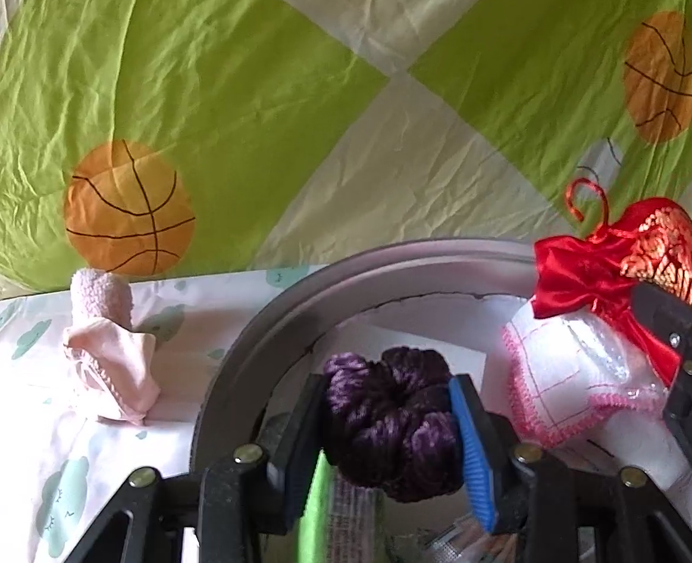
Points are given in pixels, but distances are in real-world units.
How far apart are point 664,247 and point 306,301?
0.600ft

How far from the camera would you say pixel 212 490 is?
0.209 feet

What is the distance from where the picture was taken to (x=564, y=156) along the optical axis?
0.291 m

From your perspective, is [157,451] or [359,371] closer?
[359,371]

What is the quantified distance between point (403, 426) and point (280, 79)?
0.248 metres

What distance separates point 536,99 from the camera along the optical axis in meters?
0.266

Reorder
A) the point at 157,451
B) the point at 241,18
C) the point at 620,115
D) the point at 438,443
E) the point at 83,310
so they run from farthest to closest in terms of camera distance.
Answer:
the point at 620,115 → the point at 83,310 → the point at 241,18 → the point at 157,451 → the point at 438,443

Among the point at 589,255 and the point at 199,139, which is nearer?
the point at 589,255

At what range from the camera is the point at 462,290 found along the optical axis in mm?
261

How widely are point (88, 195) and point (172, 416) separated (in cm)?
21.7

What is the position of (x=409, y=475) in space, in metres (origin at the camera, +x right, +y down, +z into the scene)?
(0.017, 0.055, 0.091)

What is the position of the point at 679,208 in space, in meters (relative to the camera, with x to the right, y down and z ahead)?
(0.138, -0.033, 0.102)

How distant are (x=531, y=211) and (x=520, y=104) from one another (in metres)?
0.108

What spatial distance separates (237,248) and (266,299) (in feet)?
0.220

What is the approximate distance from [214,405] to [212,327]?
0.163 metres

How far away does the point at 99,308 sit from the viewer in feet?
0.762

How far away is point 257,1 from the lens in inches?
7.84

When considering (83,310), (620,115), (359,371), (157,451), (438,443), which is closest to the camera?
(438,443)

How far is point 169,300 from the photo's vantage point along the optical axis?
0.326 m

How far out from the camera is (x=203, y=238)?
326 millimetres

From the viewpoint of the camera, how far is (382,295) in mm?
245

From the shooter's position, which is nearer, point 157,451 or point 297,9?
point 157,451

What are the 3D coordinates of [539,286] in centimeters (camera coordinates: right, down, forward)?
(8.4, 0.2, 14.1)
